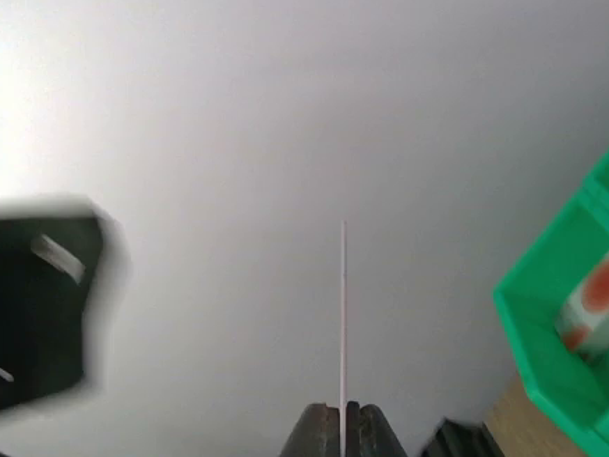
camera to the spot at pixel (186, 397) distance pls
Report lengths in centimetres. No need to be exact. 60 centimetres.
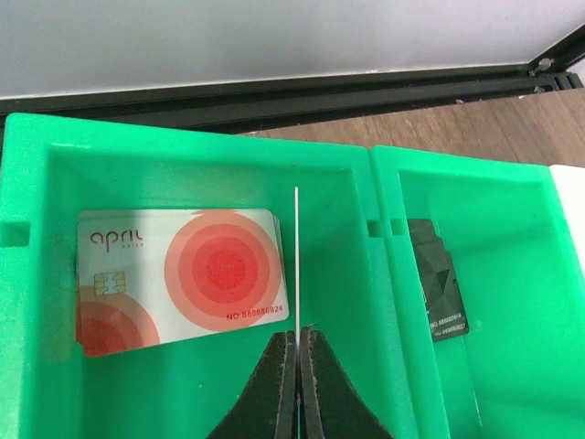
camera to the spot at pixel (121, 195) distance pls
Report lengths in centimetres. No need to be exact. 14 centimetres.
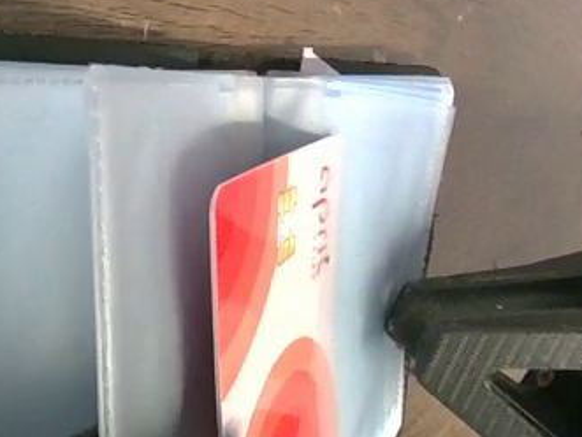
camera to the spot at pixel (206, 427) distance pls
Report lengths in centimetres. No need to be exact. 9 centimetres.
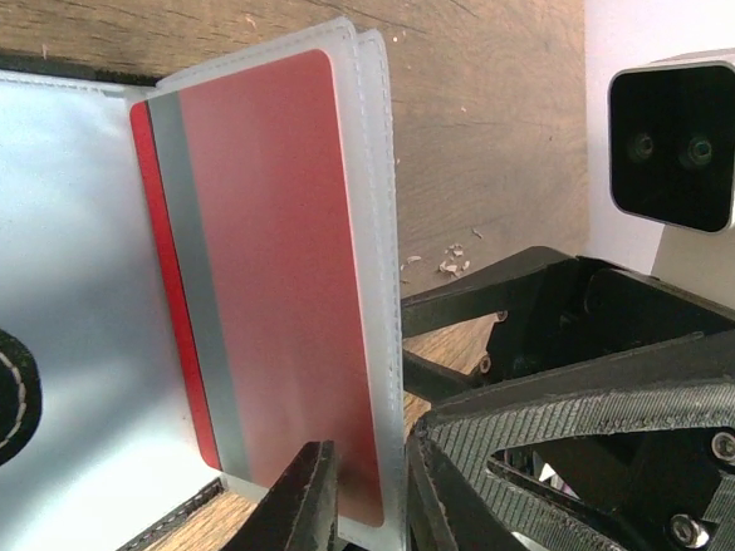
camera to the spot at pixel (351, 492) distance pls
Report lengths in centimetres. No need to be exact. 9 centimetres.
